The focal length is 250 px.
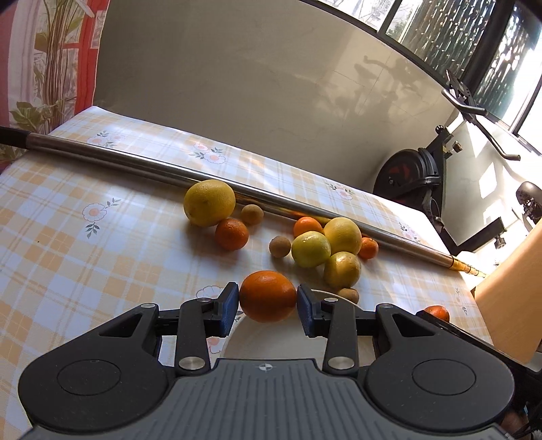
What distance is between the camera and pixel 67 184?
25.7 cm

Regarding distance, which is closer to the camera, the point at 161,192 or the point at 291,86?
the point at 161,192

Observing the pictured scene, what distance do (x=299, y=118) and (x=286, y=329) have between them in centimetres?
134.5

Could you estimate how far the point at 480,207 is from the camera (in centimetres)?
96.1

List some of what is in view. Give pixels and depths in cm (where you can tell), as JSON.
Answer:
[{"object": "exercise bike", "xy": [413, 176], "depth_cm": 116.1}, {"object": "mandarin", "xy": [231, 233], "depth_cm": 27.6}, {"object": "long metal pole", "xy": [135, 160], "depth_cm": 30.4}, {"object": "tan wooden panel", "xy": [511, 304]}, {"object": "table", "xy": [67, 237], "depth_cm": 21.3}, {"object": "white plate", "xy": [271, 345], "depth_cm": 22.1}]

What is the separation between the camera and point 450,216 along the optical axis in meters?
1.13

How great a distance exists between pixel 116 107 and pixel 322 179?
1414mm

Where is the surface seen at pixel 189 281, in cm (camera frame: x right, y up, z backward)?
(-7.7, -5.3, -24.2)

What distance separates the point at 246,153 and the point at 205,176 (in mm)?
179

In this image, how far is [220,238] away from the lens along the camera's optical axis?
278 millimetres

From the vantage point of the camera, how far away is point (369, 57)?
1.08 m

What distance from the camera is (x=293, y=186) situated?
0.45 meters

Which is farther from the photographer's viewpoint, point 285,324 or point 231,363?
point 285,324

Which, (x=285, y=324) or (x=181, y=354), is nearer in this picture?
(x=181, y=354)

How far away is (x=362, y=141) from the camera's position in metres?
1.44

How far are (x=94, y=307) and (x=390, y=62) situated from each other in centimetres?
160.9

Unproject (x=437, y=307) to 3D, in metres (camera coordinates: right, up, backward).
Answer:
(0.194, -0.089, -0.230)

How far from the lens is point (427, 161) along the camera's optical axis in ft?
3.54
